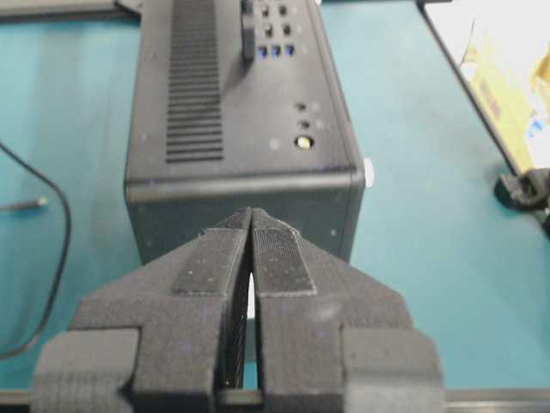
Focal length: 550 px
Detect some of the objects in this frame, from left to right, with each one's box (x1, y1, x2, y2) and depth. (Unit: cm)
1. black electronic device box: [125, 0, 364, 262]; 30.3 cm
2. black plastic clamp: [494, 169, 550, 234]; 51.9 cm

